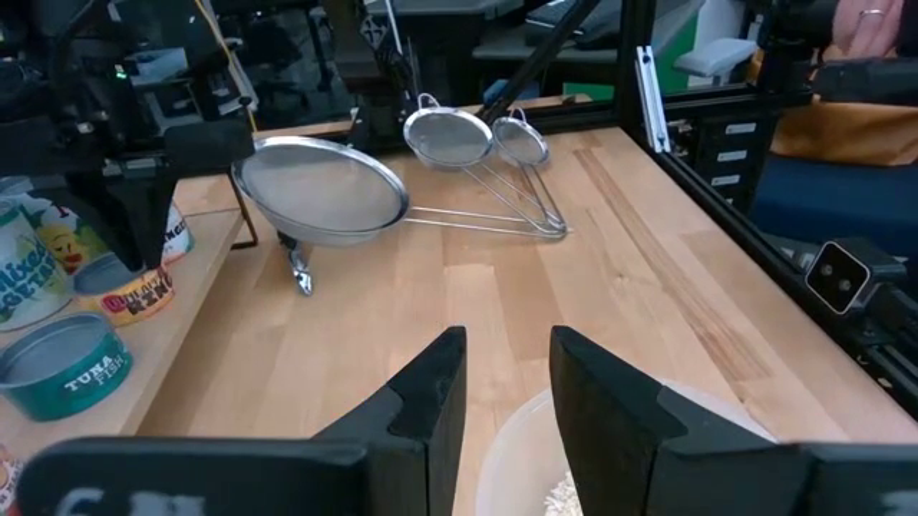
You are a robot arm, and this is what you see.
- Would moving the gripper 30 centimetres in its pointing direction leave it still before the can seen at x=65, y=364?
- Nope
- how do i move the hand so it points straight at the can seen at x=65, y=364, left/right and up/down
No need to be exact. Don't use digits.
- Twenty-six centimetres left, then ten centimetres down
